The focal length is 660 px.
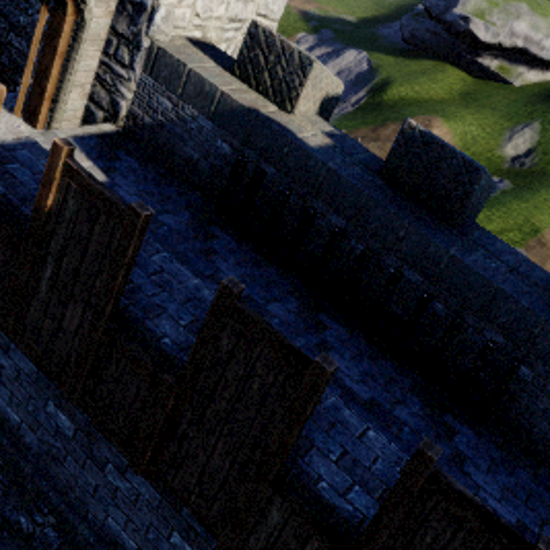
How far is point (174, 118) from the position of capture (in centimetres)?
1047

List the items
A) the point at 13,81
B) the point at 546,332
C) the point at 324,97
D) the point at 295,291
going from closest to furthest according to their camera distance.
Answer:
the point at 546,332, the point at 295,291, the point at 324,97, the point at 13,81

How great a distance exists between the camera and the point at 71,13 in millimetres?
10069

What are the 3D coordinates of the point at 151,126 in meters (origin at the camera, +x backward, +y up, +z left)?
(-10.80, 2.44, 1.92)

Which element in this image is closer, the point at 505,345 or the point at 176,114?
the point at 505,345

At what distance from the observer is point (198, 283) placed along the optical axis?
23.6ft

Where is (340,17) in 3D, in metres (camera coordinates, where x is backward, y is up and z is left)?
(-62.10, 25.65, -6.53)

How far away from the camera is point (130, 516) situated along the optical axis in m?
7.31

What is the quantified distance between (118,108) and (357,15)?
59192mm

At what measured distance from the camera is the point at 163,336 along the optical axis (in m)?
6.44

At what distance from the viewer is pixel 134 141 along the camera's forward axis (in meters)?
11.1

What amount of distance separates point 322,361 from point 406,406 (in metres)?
3.84

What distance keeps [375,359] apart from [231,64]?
17.4 ft

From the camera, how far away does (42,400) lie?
7690 mm

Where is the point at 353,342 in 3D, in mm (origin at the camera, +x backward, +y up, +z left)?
(-9030, -847, -1100)

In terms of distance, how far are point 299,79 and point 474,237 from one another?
3.50 m

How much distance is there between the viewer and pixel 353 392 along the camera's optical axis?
833 cm

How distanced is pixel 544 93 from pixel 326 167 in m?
40.8

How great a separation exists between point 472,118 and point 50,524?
3883 centimetres

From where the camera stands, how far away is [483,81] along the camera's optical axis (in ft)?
154

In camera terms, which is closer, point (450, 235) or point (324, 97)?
point (450, 235)

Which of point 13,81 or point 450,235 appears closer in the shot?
point 450,235

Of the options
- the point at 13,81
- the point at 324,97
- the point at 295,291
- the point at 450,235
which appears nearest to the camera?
the point at 450,235
